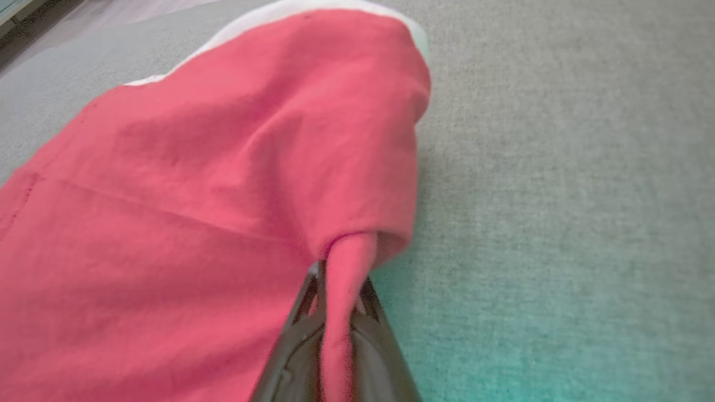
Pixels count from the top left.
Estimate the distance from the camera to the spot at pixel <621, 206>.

4.4 inches

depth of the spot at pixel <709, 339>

3.4 inches

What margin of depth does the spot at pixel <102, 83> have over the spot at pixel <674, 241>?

6.0 inches

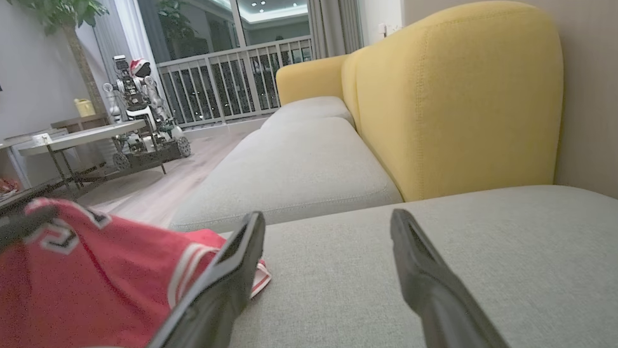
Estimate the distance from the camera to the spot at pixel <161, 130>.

121.3 inches

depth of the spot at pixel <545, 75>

22.3 inches

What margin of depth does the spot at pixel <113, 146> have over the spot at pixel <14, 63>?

24.9 inches

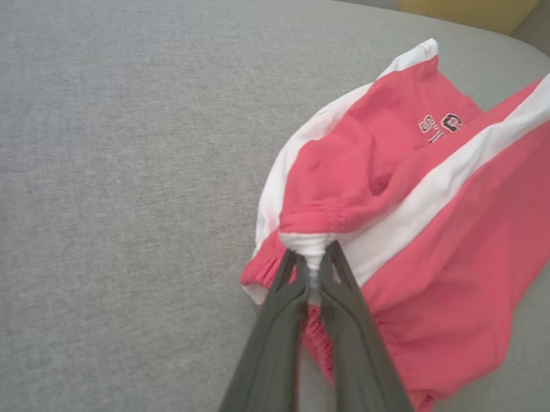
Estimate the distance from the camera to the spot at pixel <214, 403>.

5.1 inches

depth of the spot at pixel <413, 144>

8.6 inches

